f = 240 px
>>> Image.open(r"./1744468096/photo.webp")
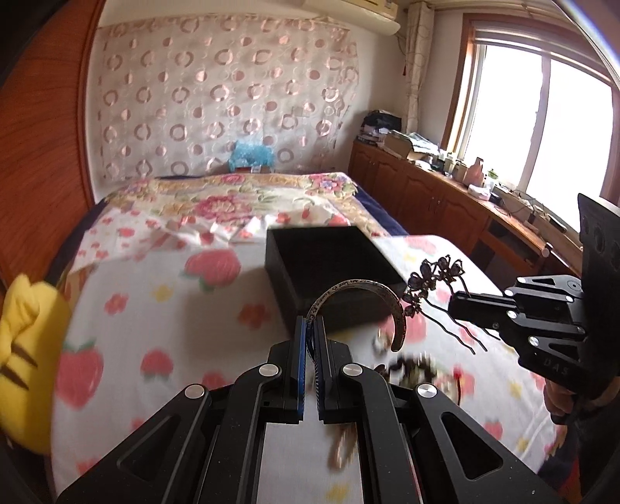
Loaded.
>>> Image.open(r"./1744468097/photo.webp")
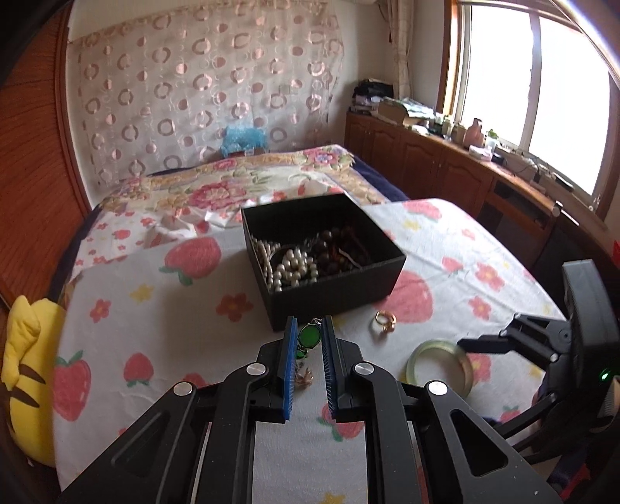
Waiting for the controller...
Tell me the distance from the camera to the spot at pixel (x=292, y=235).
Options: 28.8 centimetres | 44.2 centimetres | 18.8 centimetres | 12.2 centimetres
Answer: 28.8 centimetres
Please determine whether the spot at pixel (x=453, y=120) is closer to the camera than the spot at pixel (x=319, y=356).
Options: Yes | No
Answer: No
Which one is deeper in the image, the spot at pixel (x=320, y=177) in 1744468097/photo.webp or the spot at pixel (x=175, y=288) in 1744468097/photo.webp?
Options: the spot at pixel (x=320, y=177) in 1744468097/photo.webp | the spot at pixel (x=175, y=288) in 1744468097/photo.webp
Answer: the spot at pixel (x=320, y=177) in 1744468097/photo.webp
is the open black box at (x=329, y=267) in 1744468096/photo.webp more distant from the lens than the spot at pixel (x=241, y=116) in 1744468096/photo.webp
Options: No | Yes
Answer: No
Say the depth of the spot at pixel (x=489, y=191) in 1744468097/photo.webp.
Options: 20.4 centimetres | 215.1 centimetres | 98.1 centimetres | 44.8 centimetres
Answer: 98.1 centimetres
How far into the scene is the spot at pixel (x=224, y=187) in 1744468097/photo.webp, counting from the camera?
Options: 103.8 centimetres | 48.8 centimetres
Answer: 103.8 centimetres
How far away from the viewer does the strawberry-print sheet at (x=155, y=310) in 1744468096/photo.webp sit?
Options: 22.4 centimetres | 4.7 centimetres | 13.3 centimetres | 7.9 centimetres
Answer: 22.4 centimetres
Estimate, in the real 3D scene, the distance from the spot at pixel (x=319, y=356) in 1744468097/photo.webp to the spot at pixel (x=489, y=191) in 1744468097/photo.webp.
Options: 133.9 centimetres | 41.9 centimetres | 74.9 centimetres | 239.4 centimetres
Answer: 133.9 centimetres
